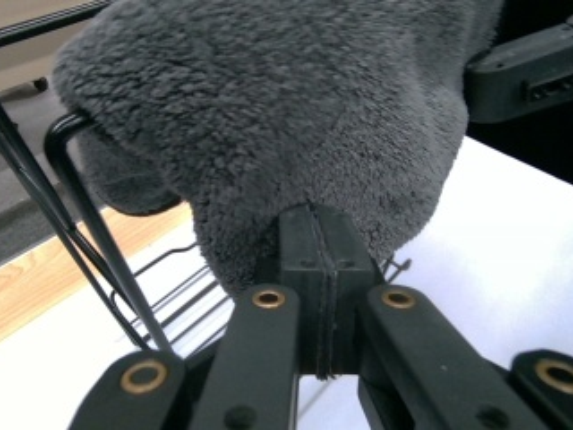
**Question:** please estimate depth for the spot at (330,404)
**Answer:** 29.0 centimetres

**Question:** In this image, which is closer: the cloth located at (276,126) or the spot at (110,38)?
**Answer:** The spot at (110,38)

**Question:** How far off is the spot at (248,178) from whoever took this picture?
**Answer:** 11.1 centimetres

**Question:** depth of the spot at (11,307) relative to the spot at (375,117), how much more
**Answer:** 22.9 centimetres

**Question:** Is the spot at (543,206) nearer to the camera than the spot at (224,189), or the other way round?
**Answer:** The spot at (224,189)

